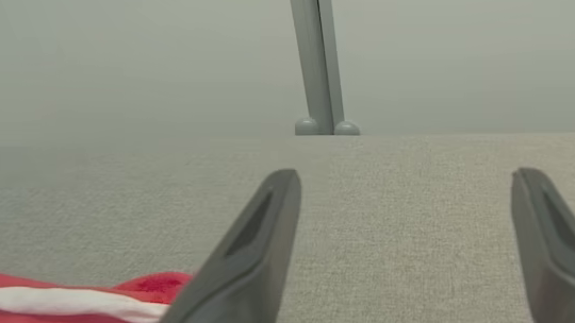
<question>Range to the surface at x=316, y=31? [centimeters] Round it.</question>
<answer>It's about 77 cm away.</answer>
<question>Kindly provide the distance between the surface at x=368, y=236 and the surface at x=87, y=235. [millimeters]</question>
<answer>Close to 198 mm.</answer>
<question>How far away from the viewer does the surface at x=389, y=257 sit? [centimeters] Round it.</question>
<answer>Its depth is about 33 cm.</answer>
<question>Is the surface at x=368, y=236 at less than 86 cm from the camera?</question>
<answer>yes</answer>
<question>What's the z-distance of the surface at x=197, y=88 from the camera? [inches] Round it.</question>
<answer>Its depth is about 34 in.</answer>
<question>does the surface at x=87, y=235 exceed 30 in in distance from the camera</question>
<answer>no</answer>
